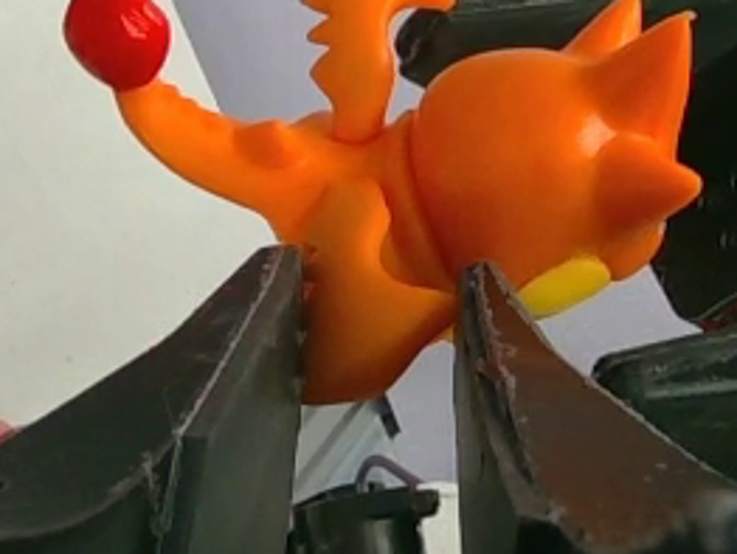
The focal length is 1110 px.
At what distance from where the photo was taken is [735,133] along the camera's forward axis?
0.214 meters

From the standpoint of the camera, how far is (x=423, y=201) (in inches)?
5.97

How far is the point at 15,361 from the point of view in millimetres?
568

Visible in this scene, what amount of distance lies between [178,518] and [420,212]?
0.270 ft

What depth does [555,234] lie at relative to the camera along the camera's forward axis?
14.7cm

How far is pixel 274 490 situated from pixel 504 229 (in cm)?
4.8

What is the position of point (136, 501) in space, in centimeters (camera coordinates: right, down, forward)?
(-1.5, 1.4, 7.2)

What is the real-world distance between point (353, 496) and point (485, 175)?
0.464 meters

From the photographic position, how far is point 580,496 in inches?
2.88

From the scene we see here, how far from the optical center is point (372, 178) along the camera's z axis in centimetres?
15.5

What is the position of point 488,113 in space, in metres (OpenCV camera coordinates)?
(0.016, -0.022, 0.150)

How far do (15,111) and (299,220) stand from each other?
509 mm

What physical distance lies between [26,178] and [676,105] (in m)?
0.520

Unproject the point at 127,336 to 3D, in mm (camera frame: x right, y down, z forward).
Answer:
(-139, 33, 657)

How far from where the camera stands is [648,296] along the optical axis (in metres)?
0.833

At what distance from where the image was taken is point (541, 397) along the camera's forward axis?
95 millimetres

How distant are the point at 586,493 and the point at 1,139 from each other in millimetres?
576

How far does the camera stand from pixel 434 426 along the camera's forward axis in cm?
92.8
